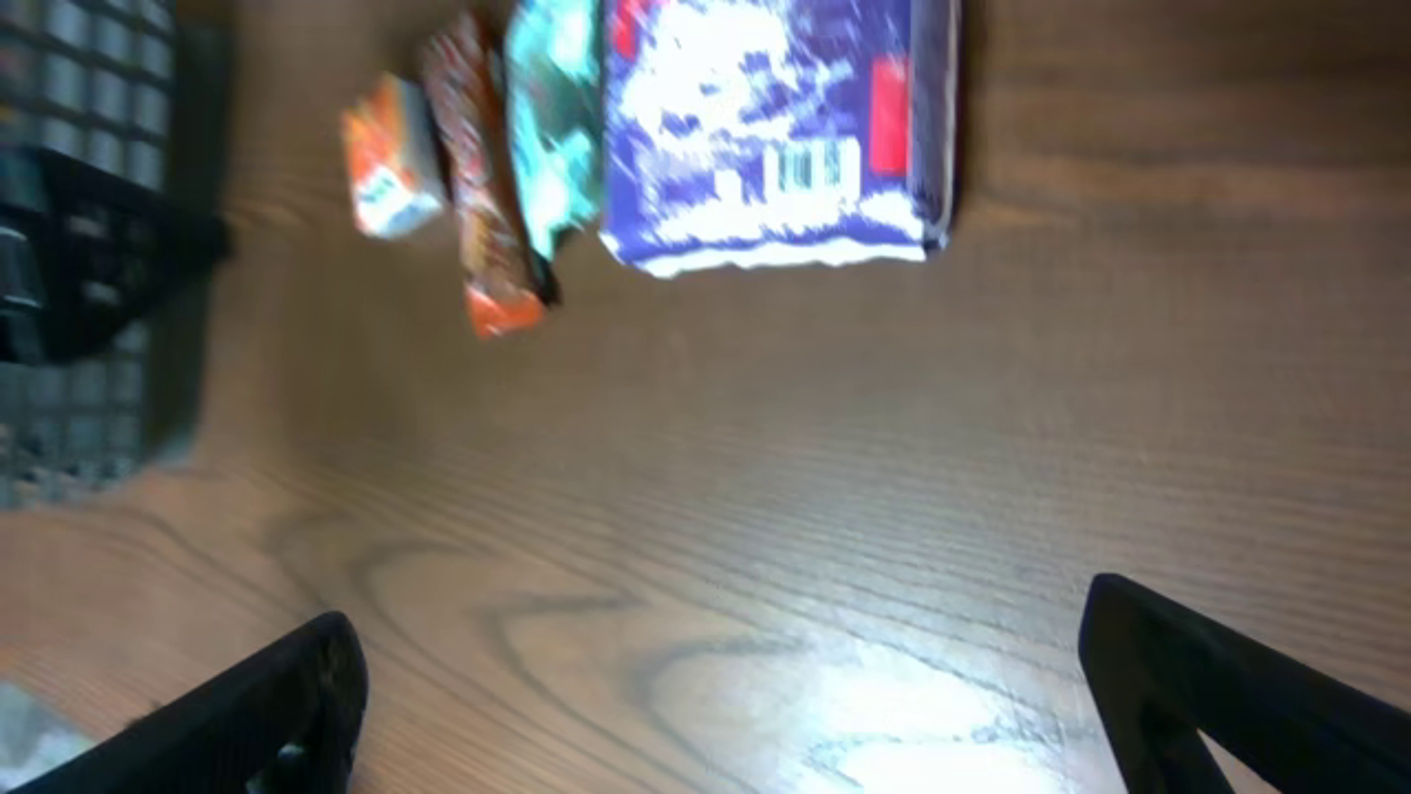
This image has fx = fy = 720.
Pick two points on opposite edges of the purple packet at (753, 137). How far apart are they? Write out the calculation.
Physical span ≈ 12.8 cm
Opposite edges: (607, 137), (953, 137)
Span in pixels = 953 − 607 = 346 px
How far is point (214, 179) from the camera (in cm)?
50.6
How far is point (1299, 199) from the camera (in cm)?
22.3
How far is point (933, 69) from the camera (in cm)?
23.8
